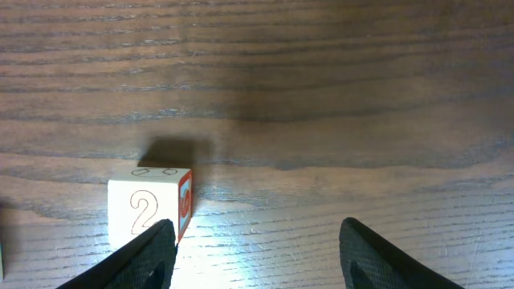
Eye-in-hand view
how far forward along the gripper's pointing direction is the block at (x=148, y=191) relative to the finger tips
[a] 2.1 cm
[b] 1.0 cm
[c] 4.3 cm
a
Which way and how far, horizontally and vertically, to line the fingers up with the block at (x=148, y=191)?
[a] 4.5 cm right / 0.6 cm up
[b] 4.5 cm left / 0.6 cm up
b
